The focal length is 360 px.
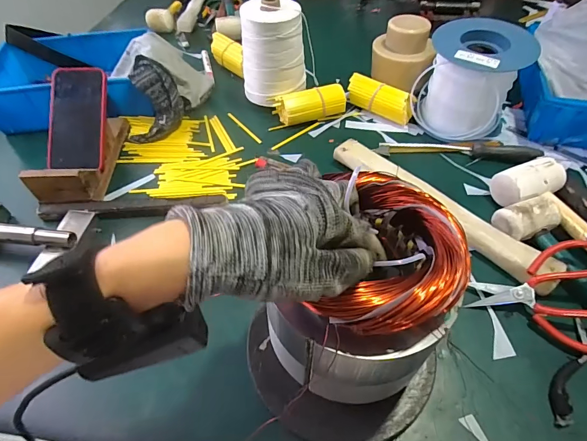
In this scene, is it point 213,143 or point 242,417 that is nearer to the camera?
point 242,417

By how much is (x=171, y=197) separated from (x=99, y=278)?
0.382 meters

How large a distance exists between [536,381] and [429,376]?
11.2 centimetres

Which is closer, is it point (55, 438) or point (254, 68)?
point (55, 438)

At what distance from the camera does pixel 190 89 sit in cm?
68.7

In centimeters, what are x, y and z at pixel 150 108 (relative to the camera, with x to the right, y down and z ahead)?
(-26.5, -20.6, 67.1)

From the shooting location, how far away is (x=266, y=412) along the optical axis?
349 millimetres

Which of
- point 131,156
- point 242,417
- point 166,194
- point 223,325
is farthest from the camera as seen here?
point 131,156

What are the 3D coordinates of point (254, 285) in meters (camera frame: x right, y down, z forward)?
(-0.019, 0.032, 0.179)

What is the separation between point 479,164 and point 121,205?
1.792 ft

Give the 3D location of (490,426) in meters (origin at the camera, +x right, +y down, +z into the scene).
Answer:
(0.192, 0.200, 0.353)

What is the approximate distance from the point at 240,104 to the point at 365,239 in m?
0.550

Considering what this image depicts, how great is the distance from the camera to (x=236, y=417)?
13.84 inches

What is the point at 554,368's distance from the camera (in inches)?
14.96

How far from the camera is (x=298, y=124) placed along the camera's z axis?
0.653m

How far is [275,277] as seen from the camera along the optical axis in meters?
0.181

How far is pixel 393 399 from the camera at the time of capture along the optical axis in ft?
1.168

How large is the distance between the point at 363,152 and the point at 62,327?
18.47 inches

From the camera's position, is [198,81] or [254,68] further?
[198,81]

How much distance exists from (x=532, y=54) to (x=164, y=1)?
3.306ft

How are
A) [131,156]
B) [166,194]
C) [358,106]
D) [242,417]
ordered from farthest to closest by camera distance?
[358,106] > [131,156] > [166,194] > [242,417]

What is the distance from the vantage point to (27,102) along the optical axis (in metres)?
0.618

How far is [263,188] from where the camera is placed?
246mm
